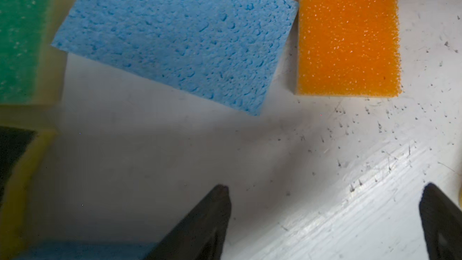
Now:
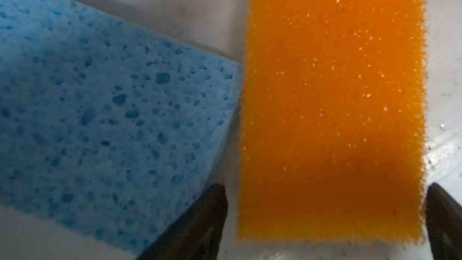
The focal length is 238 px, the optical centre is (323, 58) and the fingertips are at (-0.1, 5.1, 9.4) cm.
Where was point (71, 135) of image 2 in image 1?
[192, 37]
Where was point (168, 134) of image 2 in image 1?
[253, 38]
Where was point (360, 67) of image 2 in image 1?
[364, 5]
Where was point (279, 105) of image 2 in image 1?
[320, 24]
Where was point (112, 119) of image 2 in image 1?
[218, 28]
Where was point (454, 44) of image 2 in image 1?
[411, 2]
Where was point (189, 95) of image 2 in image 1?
[265, 17]
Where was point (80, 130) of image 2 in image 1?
[197, 34]
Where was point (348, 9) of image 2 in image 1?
out of view
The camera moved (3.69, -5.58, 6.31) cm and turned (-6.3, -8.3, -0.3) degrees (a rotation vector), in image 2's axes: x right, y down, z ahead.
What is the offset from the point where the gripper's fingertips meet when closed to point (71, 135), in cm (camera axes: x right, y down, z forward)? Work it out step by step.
Same point in image 1: (192, 37)
Lens distortion: small
With the camera's turn undone = (192, 37) rotated by (6.3, 8.3, 0.3) degrees = (232, 12)
Parallax in x = 232 - 71 = 161 px
Pixels from centre = 232 - 323 = -91 px
Depth = (focal length * move right - pixels from centre * move ahead) / parallax = (238 * 3.69 - (-91) * 6.31) / 161 = (878.22 - (-574.21)) / 161 = 1452.43 / 161 = 9.0 cm
Right of the camera ≈ -9.6 cm
Down from the camera ≈ 2.7 cm
From the fingertips = (right, down, depth) - fingertips = (-9.6, 2.7, 9.0) - (-0.1, 5.1, 9.4) = (-9.5, -2.4, -0.4) cm
Would closing now pinch that exact spot? no
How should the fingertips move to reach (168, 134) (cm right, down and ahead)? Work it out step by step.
Same point in image 1: (253, 38)
Lens distortion: small
With the camera's turn undone = (253, 38) rotated by (6.3, 8.3, 0.3) degrees = (289, 12)
Parallax in y = 12 - 134 = -122 px
Pixels from centre = 12 - 58 = -46 px
Depth = (focal length * move down - pixels from centre * move ahead) / parallax = (238 * (-5.58) - (-46) * 6.31) / (-122) = (-1328.04 - (-290.26)) / (-122) = -1037.78 / (-122) = 8.5 cm
Right of the camera ≈ -5.6 cm
Down from the camera ≈ 2.5 cm
From the fingertips = (right, down, depth) - fingertips = (-5.6, 2.5, 8.5) - (-0.1, 5.1, 9.4) = (-5.5, -2.6, -0.9) cm
Would closing now pinch that exact spot? no
